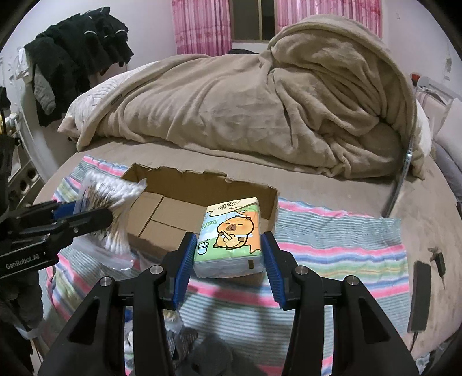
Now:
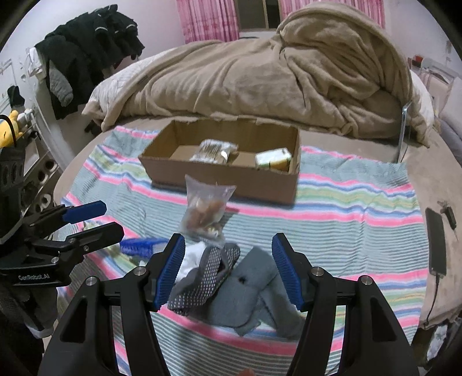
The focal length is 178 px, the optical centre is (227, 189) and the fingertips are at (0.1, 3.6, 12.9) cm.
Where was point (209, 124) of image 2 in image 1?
[172, 174]
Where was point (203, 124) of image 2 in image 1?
[165, 173]
